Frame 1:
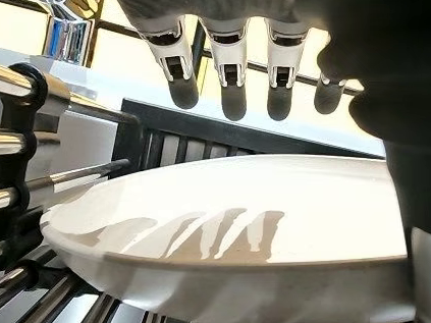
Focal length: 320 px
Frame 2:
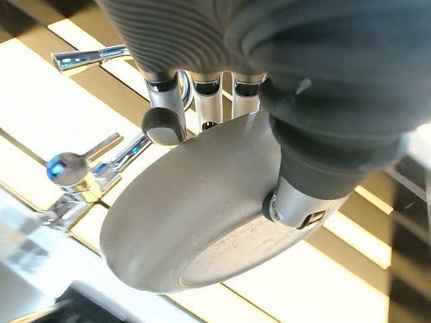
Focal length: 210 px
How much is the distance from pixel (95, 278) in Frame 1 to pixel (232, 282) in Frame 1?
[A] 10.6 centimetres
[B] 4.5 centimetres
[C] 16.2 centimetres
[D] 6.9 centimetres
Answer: B
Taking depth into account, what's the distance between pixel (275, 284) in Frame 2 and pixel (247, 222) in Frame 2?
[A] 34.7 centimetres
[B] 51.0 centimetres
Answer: B
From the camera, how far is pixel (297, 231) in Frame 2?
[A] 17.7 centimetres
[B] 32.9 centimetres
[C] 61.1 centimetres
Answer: A
